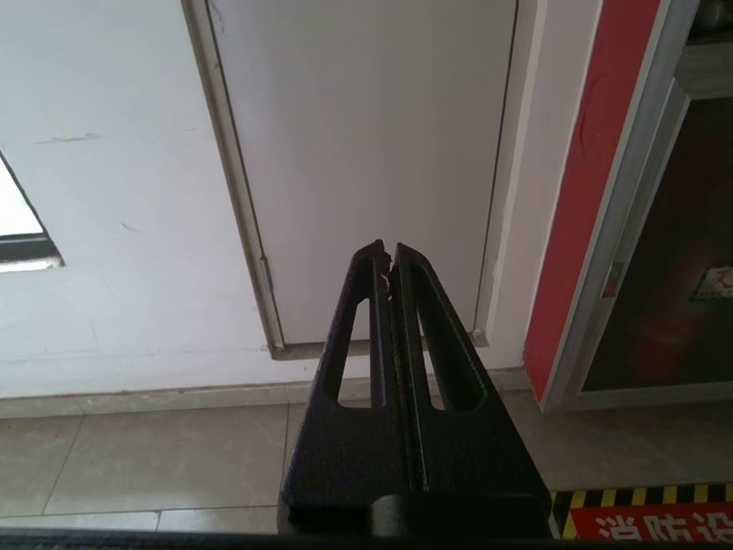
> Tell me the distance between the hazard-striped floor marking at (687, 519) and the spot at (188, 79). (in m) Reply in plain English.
The distance separating the hazard-striped floor marking at (687, 519) and the spot at (188, 79) is roughly 1.417 metres.
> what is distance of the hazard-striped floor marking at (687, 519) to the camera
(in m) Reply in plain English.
The distance from the camera to the hazard-striped floor marking at (687, 519) is 1.156 metres.
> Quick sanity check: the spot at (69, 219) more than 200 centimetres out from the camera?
no
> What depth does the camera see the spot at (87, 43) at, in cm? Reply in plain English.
Seen from the camera, the spot at (87, 43) lies at a depth of 81.8 centimetres.
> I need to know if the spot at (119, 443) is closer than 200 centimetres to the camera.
yes
